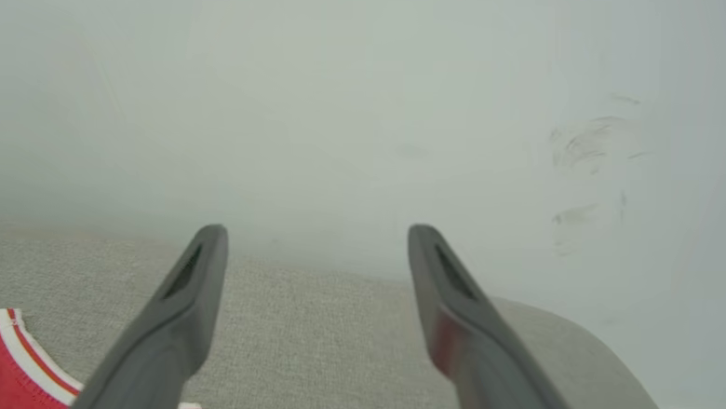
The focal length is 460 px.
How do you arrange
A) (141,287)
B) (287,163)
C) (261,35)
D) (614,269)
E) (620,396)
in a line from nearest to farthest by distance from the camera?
(141,287) → (620,396) → (261,35) → (287,163) → (614,269)

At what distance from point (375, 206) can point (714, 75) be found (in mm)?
394

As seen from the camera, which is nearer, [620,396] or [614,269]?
[620,396]

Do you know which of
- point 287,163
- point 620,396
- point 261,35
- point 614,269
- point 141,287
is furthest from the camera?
point 614,269

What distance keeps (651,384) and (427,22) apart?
0.636 meters

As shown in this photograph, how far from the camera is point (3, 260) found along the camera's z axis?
311 mm

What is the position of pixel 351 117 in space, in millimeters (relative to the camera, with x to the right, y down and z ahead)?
(-14, -100, 526)

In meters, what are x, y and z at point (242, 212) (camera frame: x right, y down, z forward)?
(-0.156, 0.011, 0.573)

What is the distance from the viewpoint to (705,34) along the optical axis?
503 mm

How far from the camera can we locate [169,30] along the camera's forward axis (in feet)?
1.564

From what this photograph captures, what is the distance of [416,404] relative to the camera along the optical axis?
0.288 meters

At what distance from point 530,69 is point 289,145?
0.912ft

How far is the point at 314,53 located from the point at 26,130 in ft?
1.225

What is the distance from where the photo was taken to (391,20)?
19.02 inches

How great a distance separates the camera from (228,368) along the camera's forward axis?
272 mm

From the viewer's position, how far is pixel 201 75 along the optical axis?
0.499 m

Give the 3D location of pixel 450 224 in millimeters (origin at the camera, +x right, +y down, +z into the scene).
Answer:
(110, 26, 588)

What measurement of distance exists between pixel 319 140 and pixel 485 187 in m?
0.209

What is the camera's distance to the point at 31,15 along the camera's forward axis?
463mm

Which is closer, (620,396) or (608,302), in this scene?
(620,396)

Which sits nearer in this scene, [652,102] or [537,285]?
[652,102]

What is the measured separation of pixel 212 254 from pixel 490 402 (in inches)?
2.37

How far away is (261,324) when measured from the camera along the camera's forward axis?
31.7 cm
